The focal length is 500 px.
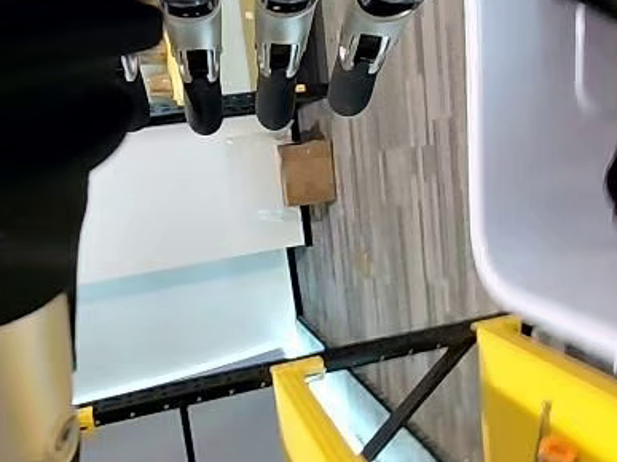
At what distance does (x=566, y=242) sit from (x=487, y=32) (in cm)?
18.1

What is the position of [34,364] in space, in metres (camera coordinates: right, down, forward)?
(-0.035, 0.017, 0.062)

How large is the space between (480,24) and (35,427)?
392 millimetres

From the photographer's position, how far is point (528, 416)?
0.802 meters

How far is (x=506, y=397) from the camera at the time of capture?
84.4 cm

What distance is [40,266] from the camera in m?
0.057

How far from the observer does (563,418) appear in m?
0.743

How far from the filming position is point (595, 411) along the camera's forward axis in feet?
2.277

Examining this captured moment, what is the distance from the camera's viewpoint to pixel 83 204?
2.41 inches

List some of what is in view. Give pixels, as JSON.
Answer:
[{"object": "box wall", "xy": [542, 201]}]

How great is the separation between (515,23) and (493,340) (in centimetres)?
58.1

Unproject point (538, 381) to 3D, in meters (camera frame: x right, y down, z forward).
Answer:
(0.321, 0.212, 0.775)

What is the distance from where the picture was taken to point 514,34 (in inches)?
15.33

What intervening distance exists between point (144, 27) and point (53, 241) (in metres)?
0.028

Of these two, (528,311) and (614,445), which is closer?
(528,311)

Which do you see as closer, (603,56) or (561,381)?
(603,56)

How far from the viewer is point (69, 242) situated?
6.1 cm

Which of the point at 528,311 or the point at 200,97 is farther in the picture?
the point at 528,311
